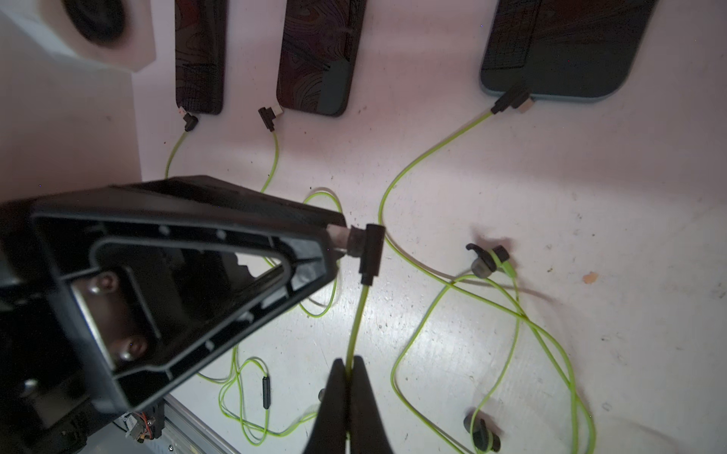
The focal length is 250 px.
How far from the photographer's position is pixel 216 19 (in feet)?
0.83

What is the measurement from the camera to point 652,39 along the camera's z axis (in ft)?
0.43

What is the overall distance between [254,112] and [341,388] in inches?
9.93

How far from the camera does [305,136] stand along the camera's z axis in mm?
232

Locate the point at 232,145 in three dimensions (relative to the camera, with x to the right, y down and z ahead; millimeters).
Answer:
(-127, -81, 273)

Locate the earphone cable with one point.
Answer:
(356,318)

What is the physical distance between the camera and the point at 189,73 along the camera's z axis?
0.28 meters

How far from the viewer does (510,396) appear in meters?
0.18

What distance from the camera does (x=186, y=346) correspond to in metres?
0.08

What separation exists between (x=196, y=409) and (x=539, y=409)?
1.383 ft

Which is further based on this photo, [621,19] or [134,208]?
[621,19]

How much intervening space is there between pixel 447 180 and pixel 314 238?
0.14m

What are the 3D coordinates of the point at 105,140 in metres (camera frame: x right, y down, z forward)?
(-0.098, -0.032, 0.102)

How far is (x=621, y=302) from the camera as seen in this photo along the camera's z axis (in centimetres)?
15.0

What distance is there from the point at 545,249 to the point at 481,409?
4.78 inches

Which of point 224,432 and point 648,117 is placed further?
point 224,432

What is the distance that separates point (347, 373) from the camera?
0.268ft

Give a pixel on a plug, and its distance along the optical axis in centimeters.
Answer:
(371,252), 9.2 centimeters

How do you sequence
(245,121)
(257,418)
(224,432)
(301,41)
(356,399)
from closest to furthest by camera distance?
1. (356,399)
2. (301,41)
3. (245,121)
4. (257,418)
5. (224,432)
